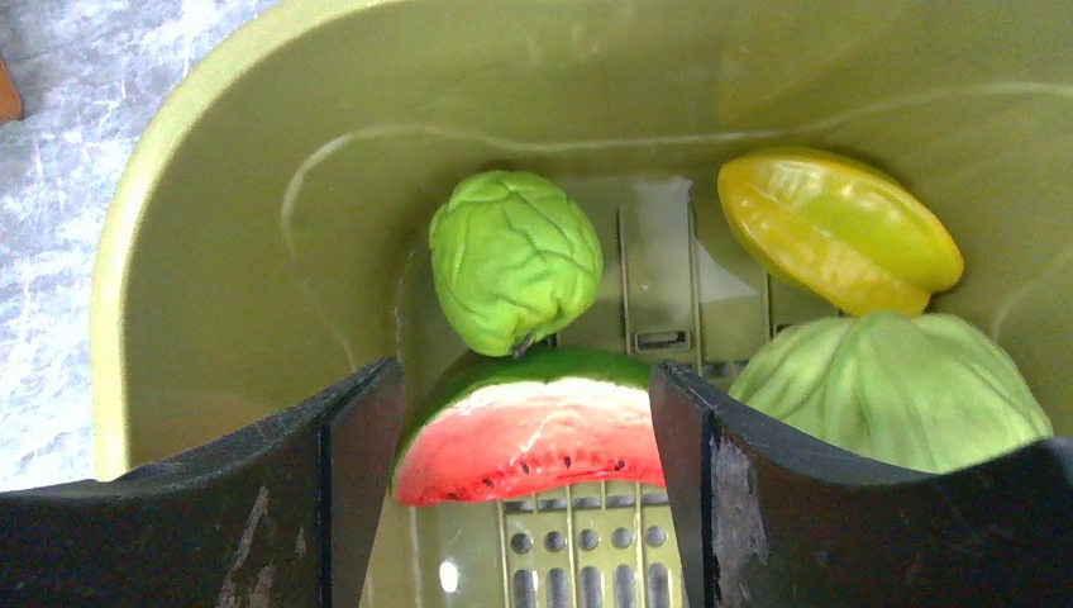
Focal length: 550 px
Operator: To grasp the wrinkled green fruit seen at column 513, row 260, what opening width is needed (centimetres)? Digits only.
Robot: 6.3
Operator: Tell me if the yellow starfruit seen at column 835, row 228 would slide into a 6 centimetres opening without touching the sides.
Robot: Yep.
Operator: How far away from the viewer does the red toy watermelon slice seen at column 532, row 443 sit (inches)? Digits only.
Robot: 8.8
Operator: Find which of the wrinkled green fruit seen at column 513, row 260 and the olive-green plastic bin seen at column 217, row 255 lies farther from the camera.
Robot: wrinkled green fruit
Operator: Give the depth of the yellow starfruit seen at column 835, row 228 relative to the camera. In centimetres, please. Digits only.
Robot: 20.2
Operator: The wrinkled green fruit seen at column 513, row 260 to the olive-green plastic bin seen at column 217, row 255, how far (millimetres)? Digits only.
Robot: 88
